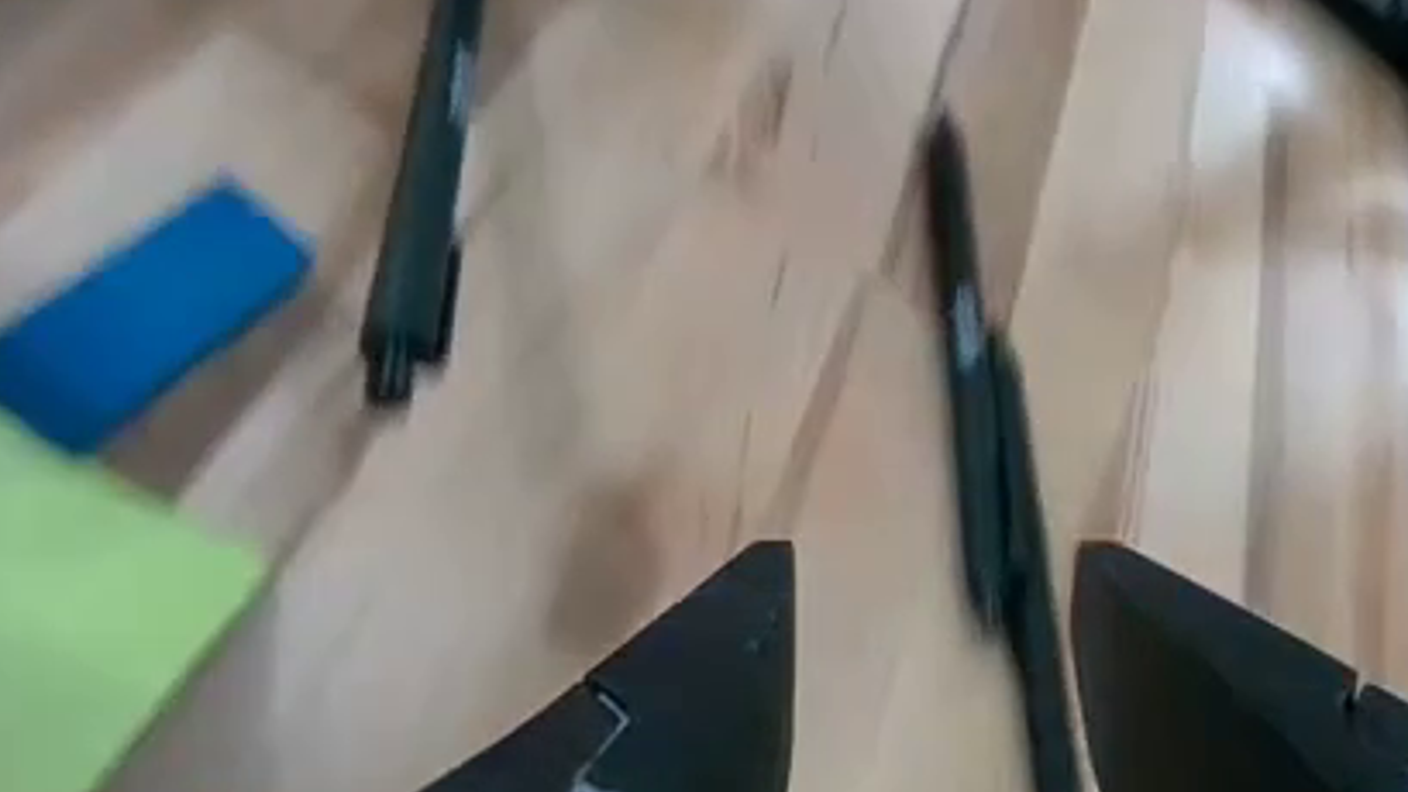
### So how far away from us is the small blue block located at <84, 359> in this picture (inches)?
6.4

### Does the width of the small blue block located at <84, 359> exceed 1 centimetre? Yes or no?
Yes.

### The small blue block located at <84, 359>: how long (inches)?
1.9

